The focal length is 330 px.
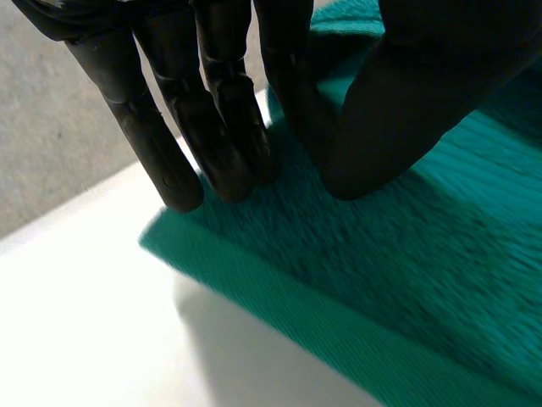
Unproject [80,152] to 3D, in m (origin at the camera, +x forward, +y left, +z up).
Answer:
(0.578, 0.336, 0.095)

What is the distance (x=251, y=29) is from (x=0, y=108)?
1.491 ft

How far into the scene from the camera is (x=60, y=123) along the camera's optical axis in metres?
0.555

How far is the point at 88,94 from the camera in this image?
56.2 cm

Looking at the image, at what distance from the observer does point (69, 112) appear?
557 millimetres

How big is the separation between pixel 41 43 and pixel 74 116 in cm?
11.5

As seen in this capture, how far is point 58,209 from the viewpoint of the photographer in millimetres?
580

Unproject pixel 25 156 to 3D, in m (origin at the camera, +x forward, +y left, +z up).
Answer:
(0.545, 0.407, 0.083)

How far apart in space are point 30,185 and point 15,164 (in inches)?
1.55

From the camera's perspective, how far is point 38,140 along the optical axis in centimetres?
54.7

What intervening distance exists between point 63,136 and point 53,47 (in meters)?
0.139

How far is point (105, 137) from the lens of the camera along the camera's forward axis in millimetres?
589

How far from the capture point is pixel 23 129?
0.534 meters

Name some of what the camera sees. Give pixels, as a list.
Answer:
- towel (406, 270)

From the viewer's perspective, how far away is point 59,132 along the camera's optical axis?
558 millimetres
